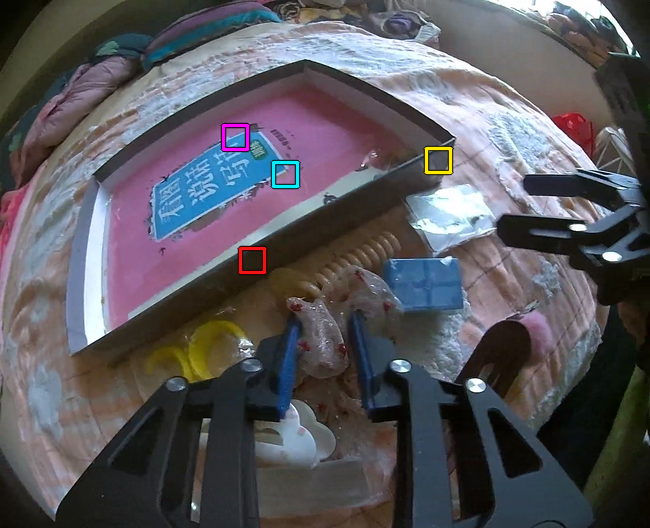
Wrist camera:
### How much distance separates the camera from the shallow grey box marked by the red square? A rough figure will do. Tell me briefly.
Close to 0.12 m.

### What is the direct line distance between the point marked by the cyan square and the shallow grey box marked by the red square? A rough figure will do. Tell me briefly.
About 0.09 m apart.

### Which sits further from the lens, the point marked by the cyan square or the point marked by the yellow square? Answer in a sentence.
The point marked by the cyan square is the more distant one.

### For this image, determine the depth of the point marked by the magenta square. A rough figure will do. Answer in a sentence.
It's about 0.22 m away.

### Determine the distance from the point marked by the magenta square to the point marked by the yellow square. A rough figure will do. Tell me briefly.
Just about 0.19 m.

